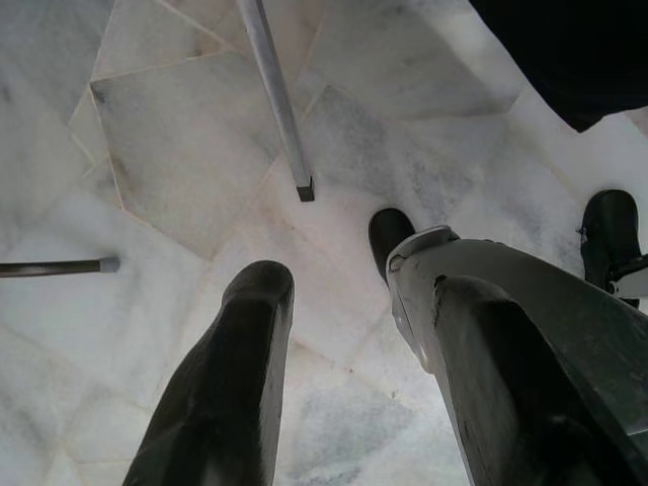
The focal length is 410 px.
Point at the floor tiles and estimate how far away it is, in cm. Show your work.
Pixel: (183, 143)
Edges: (174, 63), (219, 243)
Size in pixels = √((219 - 174)² + (243 - 63)²) = 186 px
Real size ≈ 28.6 cm
Distance = focal length · real size / size in pixels = 410 · 28.6 / 186 = 63.0 cm
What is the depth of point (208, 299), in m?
0.665
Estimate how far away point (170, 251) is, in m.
0.662
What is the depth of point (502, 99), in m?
0.600
